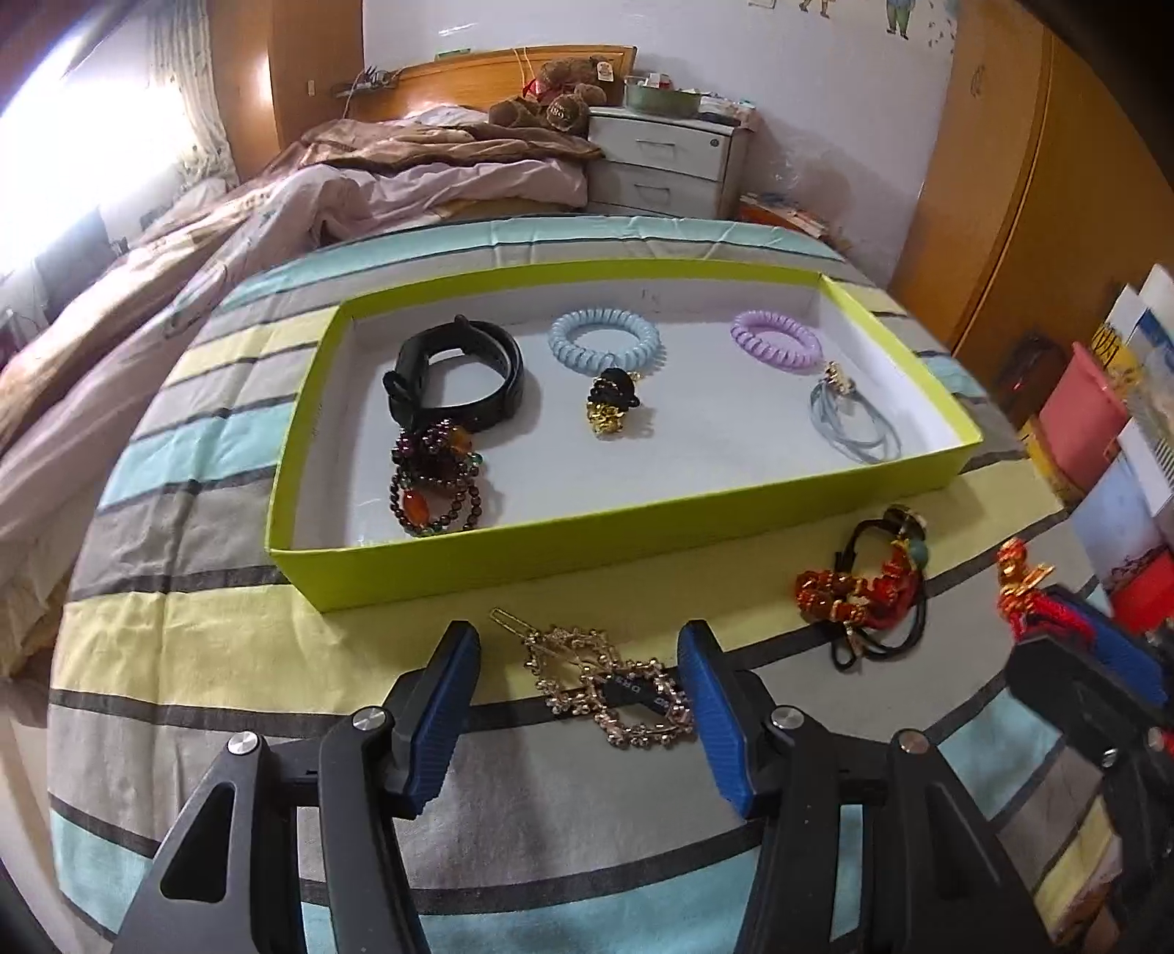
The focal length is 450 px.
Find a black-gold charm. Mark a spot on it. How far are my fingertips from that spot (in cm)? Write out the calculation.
Where the fingertips would meet: at (581, 631), depth ~ 13.1 cm
Black-gold charm: at (613, 392), depth ~ 16.4 cm
Forward = object depth - fingertip depth = 16.4 - 13.1 = 3.3 cm
Right of the fingertips ~ 1.2 cm
Down from the fingertips ~ -8.0 cm
Total distance = sqrt(forward**2 + right**2 + down**2) = sqrt(3.3**2 + 1.2**2 + (-8.0)**2) = 8.7 cm
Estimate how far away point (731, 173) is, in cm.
95.6
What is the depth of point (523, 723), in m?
0.111
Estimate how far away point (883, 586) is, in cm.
12.4
